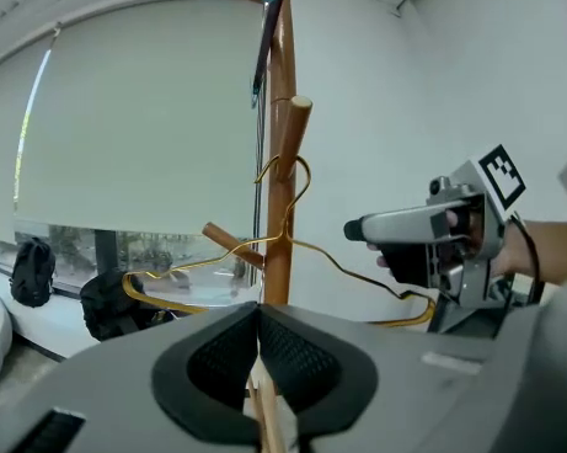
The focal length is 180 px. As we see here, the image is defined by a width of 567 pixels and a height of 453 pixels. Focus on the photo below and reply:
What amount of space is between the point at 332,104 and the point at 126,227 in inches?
48.12

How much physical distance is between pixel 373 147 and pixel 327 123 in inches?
10.65

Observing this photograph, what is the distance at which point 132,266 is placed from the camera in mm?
959

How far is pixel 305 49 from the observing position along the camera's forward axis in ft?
2.33

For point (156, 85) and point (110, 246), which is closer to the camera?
point (156, 85)

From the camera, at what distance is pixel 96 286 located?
0.59 meters

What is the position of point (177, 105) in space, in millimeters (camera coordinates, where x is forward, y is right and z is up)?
(757, -541, 642)

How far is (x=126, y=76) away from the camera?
63.4 cm

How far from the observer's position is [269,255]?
0.22 m

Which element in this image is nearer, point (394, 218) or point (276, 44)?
point (394, 218)

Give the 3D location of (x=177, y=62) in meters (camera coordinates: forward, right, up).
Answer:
(0.712, -0.567, 0.939)

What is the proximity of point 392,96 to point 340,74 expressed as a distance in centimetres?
35.7

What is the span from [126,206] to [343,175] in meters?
1.10

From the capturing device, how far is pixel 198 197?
854mm

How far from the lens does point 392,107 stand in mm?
878

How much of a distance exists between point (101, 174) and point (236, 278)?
3.499 feet

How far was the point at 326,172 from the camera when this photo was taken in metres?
0.81

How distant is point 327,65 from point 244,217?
896 mm

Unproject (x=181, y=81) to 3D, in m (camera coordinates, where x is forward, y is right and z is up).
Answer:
(0.740, -0.532, 0.793)

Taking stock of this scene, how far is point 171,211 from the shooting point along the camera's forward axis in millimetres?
824

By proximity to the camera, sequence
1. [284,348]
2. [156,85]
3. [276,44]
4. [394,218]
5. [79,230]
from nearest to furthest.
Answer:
1. [284,348]
2. [394,218]
3. [276,44]
4. [156,85]
5. [79,230]

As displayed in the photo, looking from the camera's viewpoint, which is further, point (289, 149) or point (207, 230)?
point (207, 230)

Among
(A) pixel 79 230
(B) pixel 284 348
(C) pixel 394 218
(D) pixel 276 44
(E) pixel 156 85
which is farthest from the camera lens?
(A) pixel 79 230
